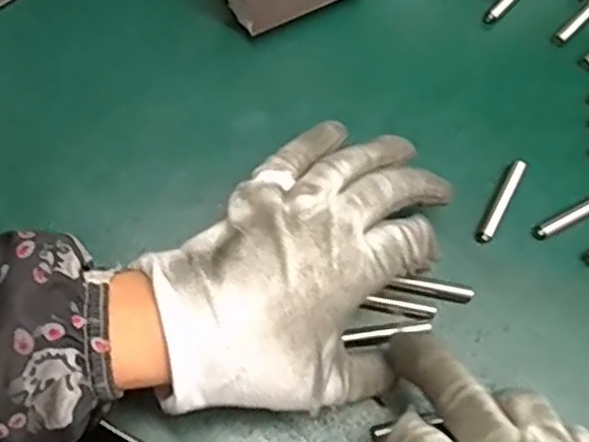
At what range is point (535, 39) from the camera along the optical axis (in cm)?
39.9

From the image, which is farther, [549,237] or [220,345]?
[549,237]

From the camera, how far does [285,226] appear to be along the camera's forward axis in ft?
0.927

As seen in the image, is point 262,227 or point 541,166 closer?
point 262,227

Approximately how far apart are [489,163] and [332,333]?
14.7 centimetres

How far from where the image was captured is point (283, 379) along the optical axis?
10.52 inches

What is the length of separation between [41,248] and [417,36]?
244 mm

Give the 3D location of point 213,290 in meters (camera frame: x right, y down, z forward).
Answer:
(-0.032, 0.027, 0.266)

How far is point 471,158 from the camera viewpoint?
366 mm

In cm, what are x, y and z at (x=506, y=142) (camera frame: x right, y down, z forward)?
(11.3, -4.2, 37.1)

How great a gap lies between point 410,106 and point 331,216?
0.387 ft

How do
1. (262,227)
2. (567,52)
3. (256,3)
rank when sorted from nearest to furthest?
(262,227) < (256,3) < (567,52)

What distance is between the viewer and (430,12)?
0.399 m

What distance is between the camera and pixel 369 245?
0.283m

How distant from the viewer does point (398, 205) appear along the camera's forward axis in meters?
0.300

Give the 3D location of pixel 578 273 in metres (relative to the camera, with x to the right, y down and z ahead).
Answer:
(0.140, 0.026, 0.346)

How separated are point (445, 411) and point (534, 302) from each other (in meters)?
0.103

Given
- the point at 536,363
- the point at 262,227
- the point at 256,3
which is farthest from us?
the point at 256,3

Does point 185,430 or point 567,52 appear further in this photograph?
point 567,52

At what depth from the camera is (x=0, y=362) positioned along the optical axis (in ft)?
0.778

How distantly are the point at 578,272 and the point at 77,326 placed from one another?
241 mm

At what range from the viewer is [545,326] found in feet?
1.100

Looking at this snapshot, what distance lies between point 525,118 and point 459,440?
195 millimetres
